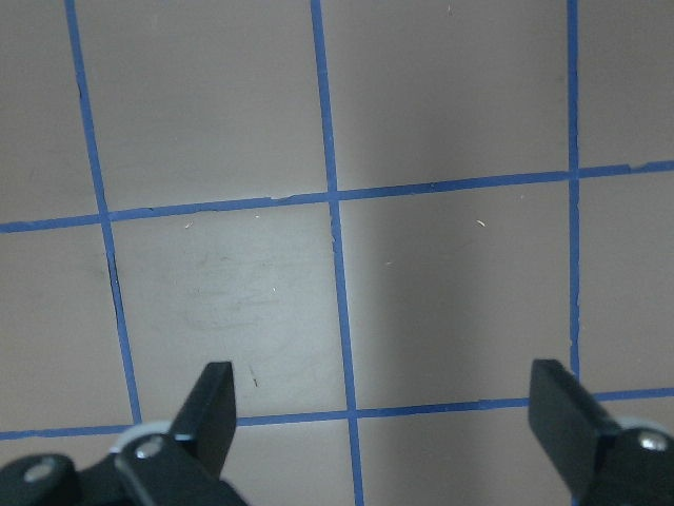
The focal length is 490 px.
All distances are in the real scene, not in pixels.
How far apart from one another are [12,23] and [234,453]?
50.2cm

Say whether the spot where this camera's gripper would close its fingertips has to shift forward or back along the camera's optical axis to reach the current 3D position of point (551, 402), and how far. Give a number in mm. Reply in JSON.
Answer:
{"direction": "back", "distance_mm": 31}

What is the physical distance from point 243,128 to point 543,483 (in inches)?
19.86

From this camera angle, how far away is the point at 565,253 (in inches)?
19.84

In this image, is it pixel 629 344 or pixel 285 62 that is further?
pixel 629 344

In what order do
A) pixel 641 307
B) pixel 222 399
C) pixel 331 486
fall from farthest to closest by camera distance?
pixel 331 486, pixel 641 307, pixel 222 399

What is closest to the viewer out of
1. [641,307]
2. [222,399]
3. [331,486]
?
[222,399]

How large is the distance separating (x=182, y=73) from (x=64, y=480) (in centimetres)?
46.3

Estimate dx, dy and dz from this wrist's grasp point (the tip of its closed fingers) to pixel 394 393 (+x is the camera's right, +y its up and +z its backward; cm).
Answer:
(4.1, -11.6, -37.7)

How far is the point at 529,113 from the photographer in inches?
18.97

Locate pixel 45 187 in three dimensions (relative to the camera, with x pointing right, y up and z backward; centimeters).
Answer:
(-31.1, 6.7, -51.0)

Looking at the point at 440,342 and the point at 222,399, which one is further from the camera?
the point at 440,342

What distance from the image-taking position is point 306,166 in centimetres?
49.8

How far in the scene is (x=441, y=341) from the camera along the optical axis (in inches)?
20.63

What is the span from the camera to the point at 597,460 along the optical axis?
0.346 ft

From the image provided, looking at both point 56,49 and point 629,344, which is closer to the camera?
point 56,49

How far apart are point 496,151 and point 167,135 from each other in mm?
330

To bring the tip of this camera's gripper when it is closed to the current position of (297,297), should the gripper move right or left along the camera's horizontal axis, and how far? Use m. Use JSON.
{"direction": "left", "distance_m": 0.062}

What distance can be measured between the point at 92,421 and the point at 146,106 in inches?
13.86

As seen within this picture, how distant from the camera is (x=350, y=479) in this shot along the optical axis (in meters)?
0.555

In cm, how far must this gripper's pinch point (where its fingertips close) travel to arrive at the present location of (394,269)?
35.6

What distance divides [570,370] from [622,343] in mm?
61

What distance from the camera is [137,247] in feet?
1.698

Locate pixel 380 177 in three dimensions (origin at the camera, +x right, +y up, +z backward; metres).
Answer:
(0.035, 0.074, -0.497)

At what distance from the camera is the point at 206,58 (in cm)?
48.3

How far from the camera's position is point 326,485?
1.829 feet

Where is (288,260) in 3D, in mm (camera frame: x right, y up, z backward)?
(-60, -10, -515)
